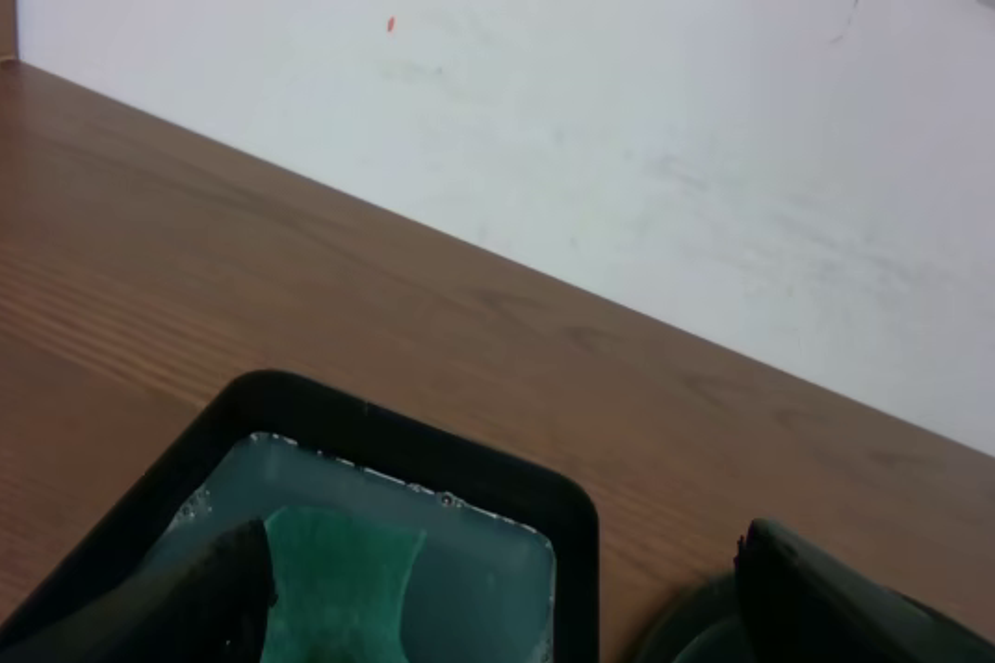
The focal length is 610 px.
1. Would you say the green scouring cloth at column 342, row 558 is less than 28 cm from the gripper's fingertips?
yes
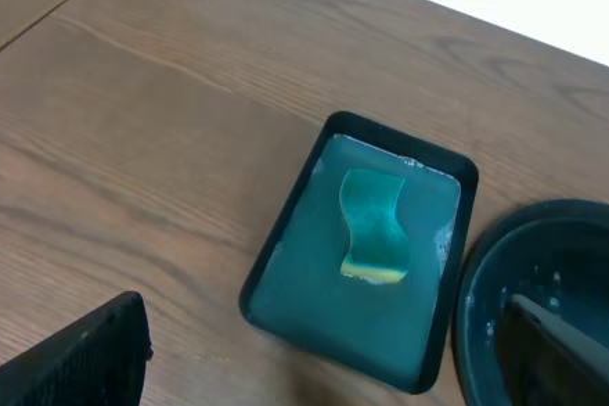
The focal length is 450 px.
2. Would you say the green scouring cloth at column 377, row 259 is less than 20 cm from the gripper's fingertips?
no
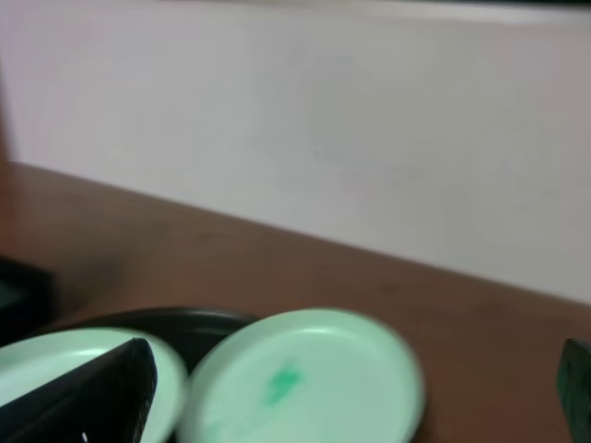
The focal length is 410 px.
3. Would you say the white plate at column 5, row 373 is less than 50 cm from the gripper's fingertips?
yes
